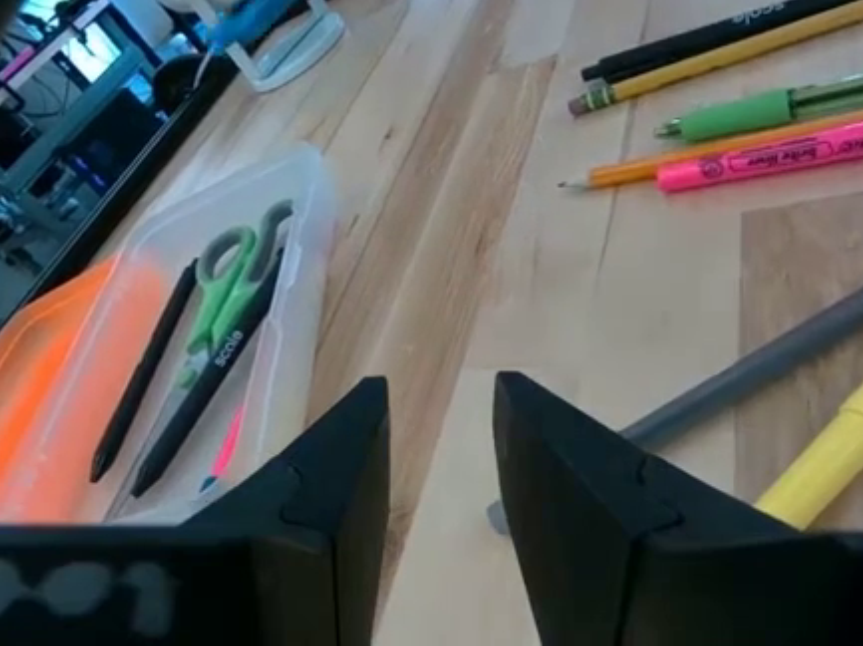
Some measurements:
Question: Fingertips to the black pen at (146, 369): how far? Roughly is fine. Reply in plain English.
Answer: The black pen at (146, 369) sits 25 cm from the gripper's fingertips.

